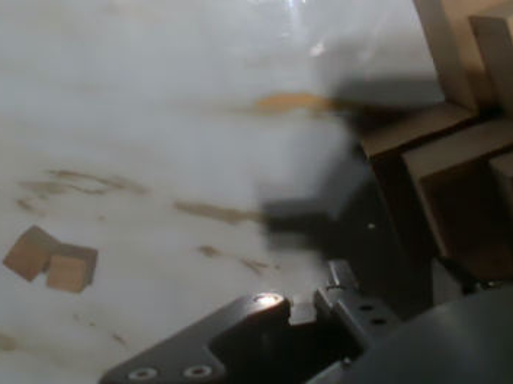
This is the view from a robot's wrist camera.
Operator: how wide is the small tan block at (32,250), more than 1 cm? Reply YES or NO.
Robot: YES.
